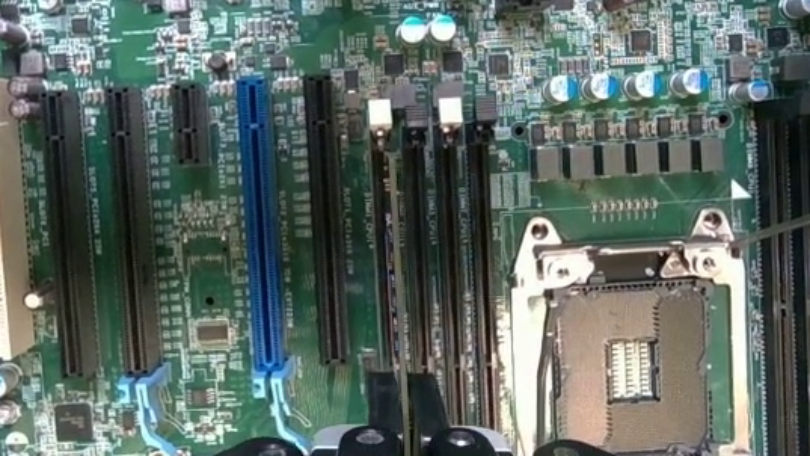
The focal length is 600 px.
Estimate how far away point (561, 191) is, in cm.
19.1
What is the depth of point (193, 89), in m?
0.18
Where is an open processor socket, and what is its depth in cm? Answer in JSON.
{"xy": [628, 357], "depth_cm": 19.1}
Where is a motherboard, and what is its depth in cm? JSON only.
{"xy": [628, 123], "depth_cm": 18.9}
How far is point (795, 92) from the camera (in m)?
0.17
